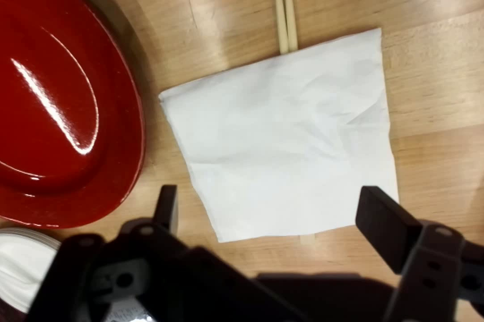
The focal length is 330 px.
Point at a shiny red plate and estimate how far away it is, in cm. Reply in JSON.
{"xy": [33, 112], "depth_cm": 31.5}
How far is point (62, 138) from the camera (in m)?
0.32
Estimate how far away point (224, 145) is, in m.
0.28
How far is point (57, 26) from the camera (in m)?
0.26
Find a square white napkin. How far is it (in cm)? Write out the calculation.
Position in the image: (287, 143)
Opposite edges: (190, 176), (389, 119)
Span in pixels = sqrt((389 - 190)^2 + (176 - 119)^2) = 207 px
Actual span: about 16.8 cm
Distance from the camera = focal length * actual span / span in pixels = 330 * 16.8 / 207 = 26.8 cm
